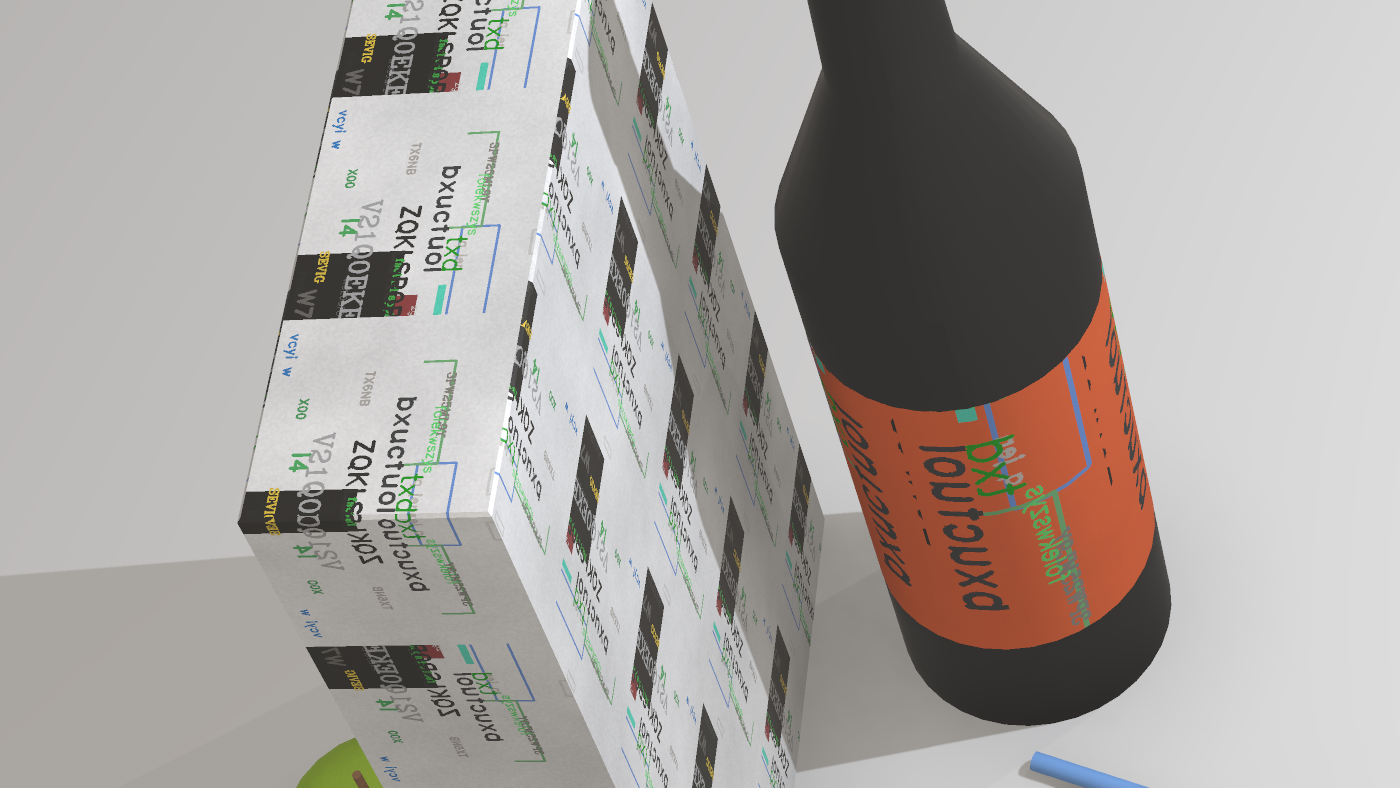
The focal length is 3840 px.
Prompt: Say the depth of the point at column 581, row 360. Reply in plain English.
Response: Close to 86.0 centimetres.

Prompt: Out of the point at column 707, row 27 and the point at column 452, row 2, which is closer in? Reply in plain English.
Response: The point at column 452, row 2 is closer to the camera.

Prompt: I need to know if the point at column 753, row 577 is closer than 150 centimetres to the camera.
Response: yes

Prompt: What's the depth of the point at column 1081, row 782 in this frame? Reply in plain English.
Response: The camera is 103.8 centimetres from the point at column 1081, row 782.

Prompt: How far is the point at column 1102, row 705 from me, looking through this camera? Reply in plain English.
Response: It's roughly 105.5 centimetres from the lens.

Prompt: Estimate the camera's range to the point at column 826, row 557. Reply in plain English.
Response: 110.4 centimetres from the camera.

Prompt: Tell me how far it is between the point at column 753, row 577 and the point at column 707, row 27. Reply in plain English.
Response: That's roughly 27.2 centimetres.

